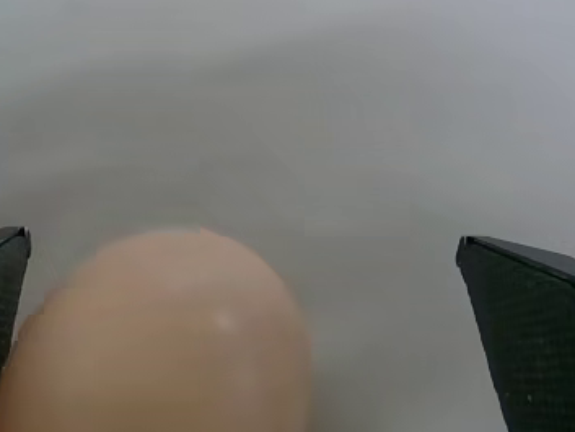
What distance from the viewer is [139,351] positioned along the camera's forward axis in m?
0.07

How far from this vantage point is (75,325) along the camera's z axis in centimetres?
7.4

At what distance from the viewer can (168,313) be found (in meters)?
0.08

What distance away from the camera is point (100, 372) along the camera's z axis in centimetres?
7.0

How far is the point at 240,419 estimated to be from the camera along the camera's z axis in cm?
7.6

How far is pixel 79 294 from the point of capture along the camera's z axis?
0.08m

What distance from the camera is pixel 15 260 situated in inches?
3.56

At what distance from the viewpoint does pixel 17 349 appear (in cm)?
7.8

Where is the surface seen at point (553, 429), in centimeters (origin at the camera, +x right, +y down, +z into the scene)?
(3.1, 2.5, 8.1)

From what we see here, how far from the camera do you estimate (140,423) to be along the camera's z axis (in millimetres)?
70
